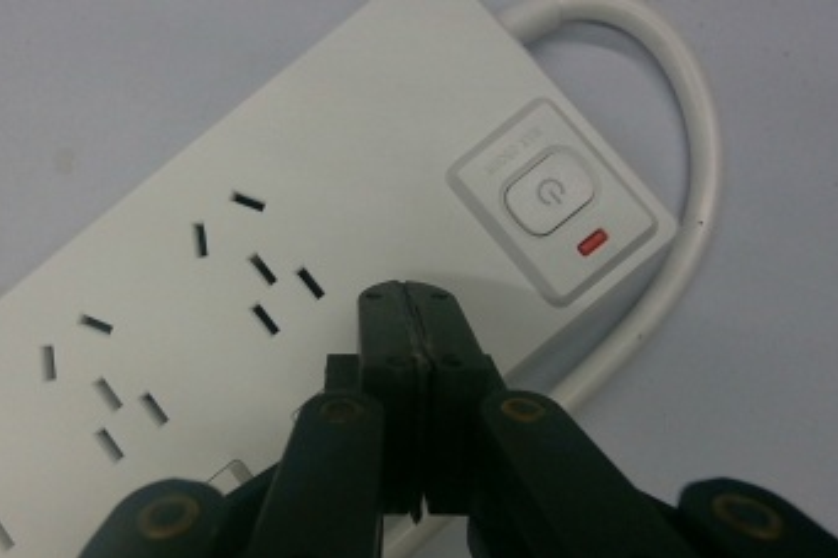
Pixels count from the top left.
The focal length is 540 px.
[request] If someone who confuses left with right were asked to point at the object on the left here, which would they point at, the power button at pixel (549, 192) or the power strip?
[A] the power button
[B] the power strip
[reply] A
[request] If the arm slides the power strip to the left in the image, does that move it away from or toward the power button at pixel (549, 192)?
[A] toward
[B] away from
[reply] B
